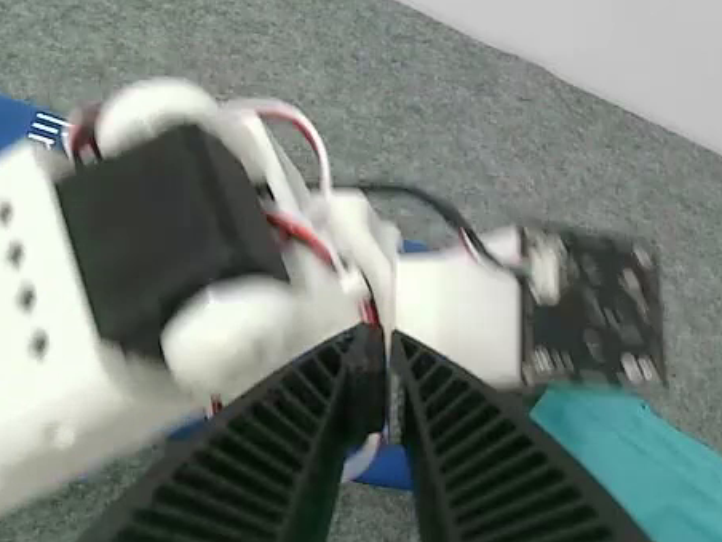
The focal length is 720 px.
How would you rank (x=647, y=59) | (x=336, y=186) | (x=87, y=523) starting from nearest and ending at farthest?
(x=87, y=523) < (x=336, y=186) < (x=647, y=59)

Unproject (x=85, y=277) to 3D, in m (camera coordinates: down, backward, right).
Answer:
(0.001, -0.128, -0.046)

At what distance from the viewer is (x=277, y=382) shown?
4.53 inches

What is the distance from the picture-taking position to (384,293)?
188mm

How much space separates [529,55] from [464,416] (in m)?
0.491

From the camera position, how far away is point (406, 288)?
0.623 ft

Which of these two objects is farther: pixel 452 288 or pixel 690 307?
pixel 690 307

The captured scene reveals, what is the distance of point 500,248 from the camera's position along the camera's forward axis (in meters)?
0.176

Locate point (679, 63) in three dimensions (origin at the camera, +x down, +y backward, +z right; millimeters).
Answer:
(-155, -511, 238)

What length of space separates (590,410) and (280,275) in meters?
0.302

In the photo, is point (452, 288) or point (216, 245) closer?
point (216, 245)

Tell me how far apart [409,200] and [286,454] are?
363 millimetres

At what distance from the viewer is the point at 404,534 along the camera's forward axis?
36.5cm

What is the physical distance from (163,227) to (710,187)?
52.4 centimetres

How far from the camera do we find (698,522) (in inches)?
14.94

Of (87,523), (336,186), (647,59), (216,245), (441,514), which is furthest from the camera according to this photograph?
(647,59)

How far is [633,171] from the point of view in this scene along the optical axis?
0.527m

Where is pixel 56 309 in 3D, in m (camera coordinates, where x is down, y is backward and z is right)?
(0.006, -0.126, -0.050)

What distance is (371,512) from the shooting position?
1.198 feet

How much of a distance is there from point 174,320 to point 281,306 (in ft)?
0.058

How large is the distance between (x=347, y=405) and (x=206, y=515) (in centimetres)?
3.5

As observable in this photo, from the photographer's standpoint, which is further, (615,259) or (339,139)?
(339,139)

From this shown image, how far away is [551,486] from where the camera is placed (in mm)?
90
